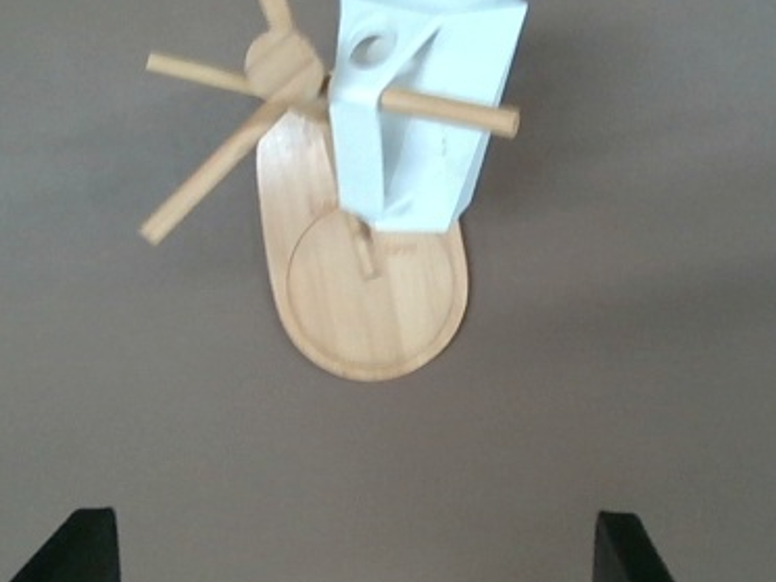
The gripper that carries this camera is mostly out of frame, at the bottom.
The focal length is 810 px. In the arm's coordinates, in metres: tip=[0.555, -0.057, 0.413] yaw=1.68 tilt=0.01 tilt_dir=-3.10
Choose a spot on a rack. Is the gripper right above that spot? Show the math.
Rack: pixel (370, 313)
Going straight down, the gripper lands at: (393, 301)
Offset right in the picture ≈ -0.016 m
Offset up in the picture ≈ -0.009 m
Picture right, in the arm's axes = (cos(yaw), sin(yaw)) = (cos(1.68), sin(1.68)) = (-0.109, 0.994)
Picture up, in the arm's axes = (-sin(yaw), cos(yaw)) = (-0.994, -0.109)
Move = offset right × picture right + offset up × picture up = -0.016 × (-0.109, 0.994) + (-0.009) × (-0.994, -0.109) = (0.011, -0.015) m
Goal = tip + move = (0.555, -0.057) + (0.011, -0.015) = (0.566, -0.072) m
Distance to move = √(0.011² + (-0.015)²) = 0.019 m
Lined up (within 0.02 m)? 0.019 < 0.02, so yes
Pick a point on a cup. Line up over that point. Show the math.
Cup: pixel (457, 49)
Going straight down, the gripper lands at: (393, 301)
Offset right in the picture ≈ 0.032 m
Offset up in the picture ≈ 0.130 m
Picture right, in the arm's axes = (cos(yaw), sin(yaw)) = (cos(1.68), sin(1.68)) = (-0.109, 0.994)
Picture up, in the arm's axes = (-sin(yaw), cos(yaw)) = (-0.994, -0.109)
Move = offset right × picture right + offset up × picture up = 0.032 × (-0.109, 0.994) + 0.130 × (-0.994, -0.109) = (-0.133, 0.018) m
Goal = tip + move = (0.555, -0.057) + (-0.133, 0.018) = (0.422, -0.039) m
Distance to move = √((-0.133)² + 0.018²) = 0.134 m
Lined up already (within 0.02 m)? 0.134 ≥ 0.02, so no
